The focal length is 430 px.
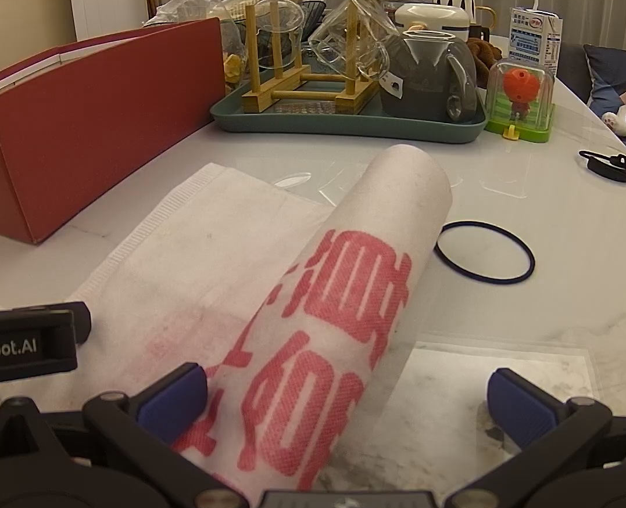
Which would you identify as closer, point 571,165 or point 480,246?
point 480,246

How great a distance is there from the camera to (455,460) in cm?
13.3

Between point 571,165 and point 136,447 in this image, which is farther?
point 571,165

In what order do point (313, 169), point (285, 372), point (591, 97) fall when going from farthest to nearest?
point (591, 97), point (313, 169), point (285, 372)

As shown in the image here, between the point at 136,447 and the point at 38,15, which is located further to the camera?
the point at 38,15

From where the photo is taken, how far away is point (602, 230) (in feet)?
0.790

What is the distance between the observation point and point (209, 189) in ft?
0.860

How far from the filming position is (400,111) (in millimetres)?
390

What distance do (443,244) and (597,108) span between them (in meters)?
1.717

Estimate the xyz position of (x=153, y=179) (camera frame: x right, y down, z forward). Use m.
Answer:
(-0.129, -0.061, 0.331)

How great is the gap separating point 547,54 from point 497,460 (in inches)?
19.02

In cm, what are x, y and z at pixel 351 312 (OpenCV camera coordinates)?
(1.3, 2.0, 14.4)

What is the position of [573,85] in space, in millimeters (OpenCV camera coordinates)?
(1125, -770, 1561)

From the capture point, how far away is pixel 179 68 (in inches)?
14.23

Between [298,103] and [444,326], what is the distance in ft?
1.094

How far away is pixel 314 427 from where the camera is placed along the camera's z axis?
11.9 centimetres

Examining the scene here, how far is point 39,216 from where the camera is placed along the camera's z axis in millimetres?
260

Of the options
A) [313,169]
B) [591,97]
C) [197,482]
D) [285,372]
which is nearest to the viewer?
[197,482]

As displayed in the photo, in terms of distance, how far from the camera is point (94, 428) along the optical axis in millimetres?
76

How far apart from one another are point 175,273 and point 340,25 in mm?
289

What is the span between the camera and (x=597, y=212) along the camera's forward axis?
0.855ft

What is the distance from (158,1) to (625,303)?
2.497 metres

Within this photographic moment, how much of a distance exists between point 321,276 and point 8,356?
0.370 feet
